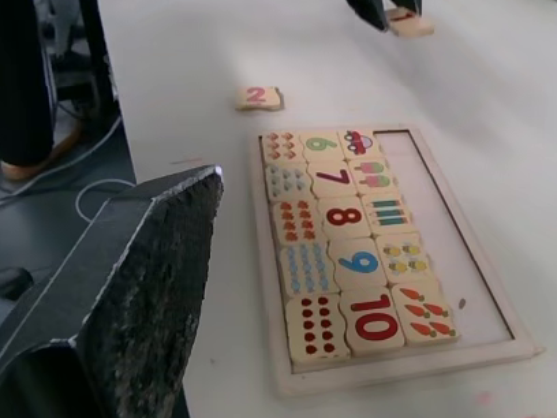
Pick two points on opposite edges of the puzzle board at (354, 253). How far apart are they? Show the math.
Real span: about 12.9 cm
Edge pixels: (259, 267), (474, 236)
Apparent span = sqrt((474 - 259)^2 + (267 - 236)^2) = 217 px
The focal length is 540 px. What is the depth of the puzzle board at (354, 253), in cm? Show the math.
Distance from the camera = focal length * real span / apparent span = 540 * 12.9 / 217 = 32.1 cm
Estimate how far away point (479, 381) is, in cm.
25.2
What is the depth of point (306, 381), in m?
0.24
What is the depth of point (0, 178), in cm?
133.0
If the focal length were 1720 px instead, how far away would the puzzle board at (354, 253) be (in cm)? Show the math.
Distance from the camera = focal length * real span / apparent span = 1720 * 12.9 / 217 = 102.2 cm
